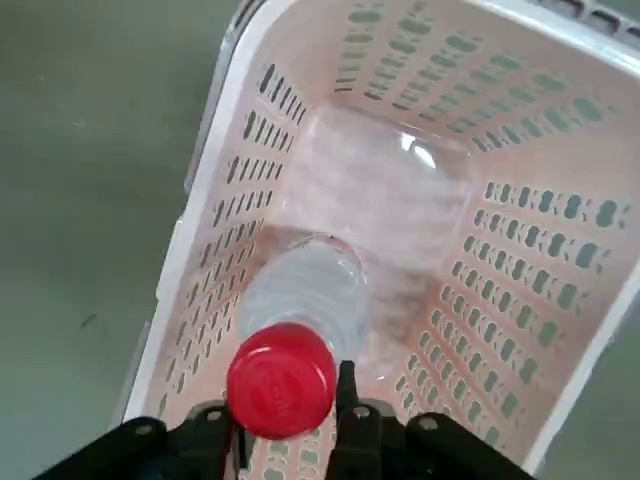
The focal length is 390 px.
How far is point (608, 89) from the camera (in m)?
0.15
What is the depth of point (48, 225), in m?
0.33
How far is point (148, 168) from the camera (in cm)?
32.1
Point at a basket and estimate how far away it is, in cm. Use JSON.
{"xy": [454, 137], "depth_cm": 29.8}
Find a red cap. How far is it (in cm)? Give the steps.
Pixel: (281, 379)
Edge pixels: (227, 399), (334, 363)
Apparent size = sqrt((334 - 227)^2 + (399 - 363)^2) = 113 px
True size: about 3.4 cm
Distance = focal length * true size / apparent size = 390 * 3.4 / 113 = 11.7 cm
